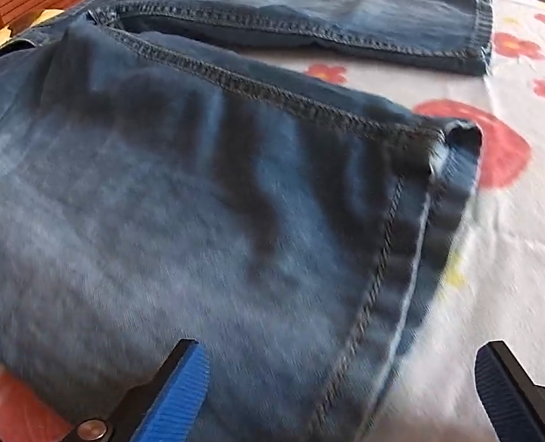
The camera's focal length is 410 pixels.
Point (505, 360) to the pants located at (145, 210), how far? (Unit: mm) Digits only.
154
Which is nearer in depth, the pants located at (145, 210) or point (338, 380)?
point (338, 380)
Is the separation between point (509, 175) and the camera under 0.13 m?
no
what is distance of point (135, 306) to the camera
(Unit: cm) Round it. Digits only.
15
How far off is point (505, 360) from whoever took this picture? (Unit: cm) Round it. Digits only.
9
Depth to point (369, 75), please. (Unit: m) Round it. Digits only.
0.25
